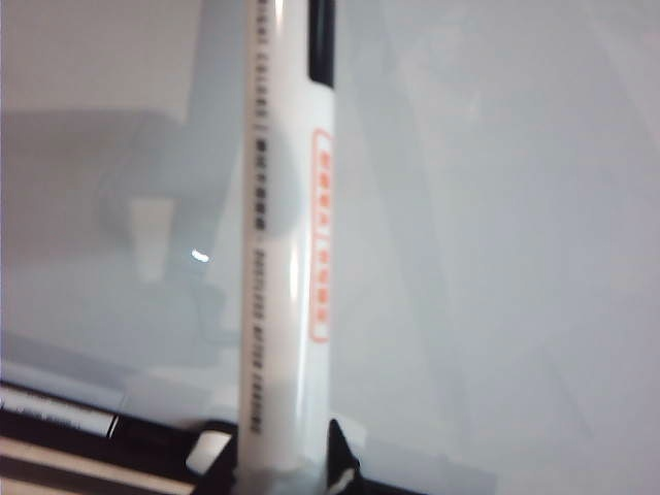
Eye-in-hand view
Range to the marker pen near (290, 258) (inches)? 3.2 in.
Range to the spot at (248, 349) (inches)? 3.2 in.
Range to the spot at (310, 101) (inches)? 3.2 in.
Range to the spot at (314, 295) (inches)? 3.2 in.
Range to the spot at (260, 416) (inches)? 3.1 in.
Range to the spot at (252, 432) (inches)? 3.1 in.
